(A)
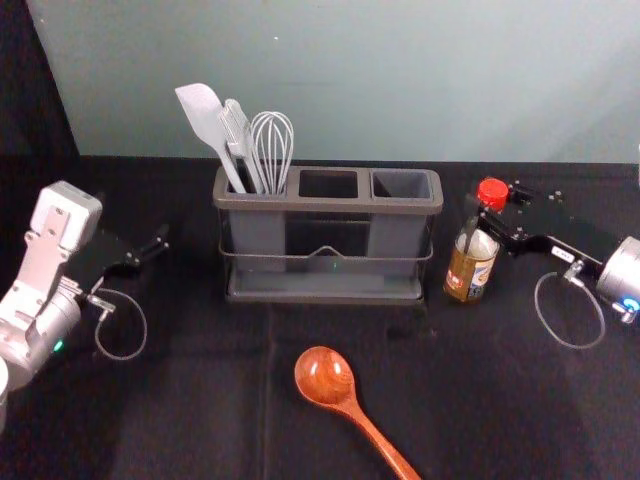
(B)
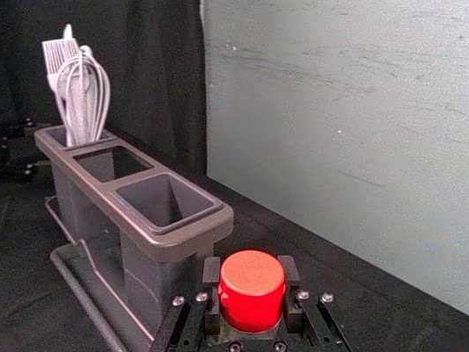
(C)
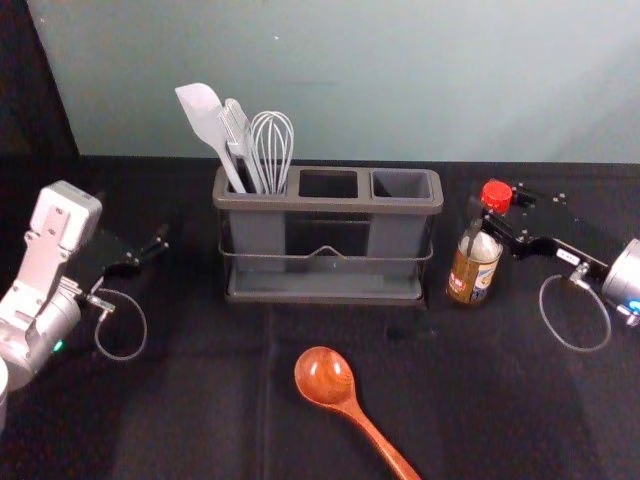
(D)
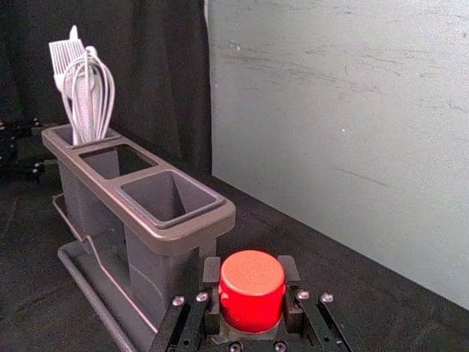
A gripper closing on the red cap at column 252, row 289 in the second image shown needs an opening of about 2.7 centimeters.
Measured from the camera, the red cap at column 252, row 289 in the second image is 13.3 centimeters away.
